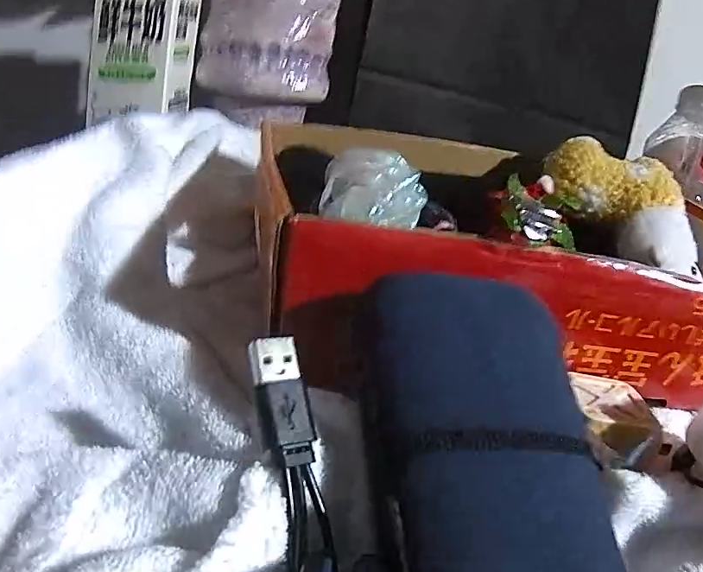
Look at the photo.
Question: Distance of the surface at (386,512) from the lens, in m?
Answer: The surface at (386,512) sits about 0.157 m away.

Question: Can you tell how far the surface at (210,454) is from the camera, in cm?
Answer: It's roughly 19.8 cm from the lens.

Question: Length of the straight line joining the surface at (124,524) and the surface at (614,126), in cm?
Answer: approx 53.3 cm

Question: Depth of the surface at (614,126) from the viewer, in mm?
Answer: Estimated at 542 mm.

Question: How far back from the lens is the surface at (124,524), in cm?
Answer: 15.1 cm or so.

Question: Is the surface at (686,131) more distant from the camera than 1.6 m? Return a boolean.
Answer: false

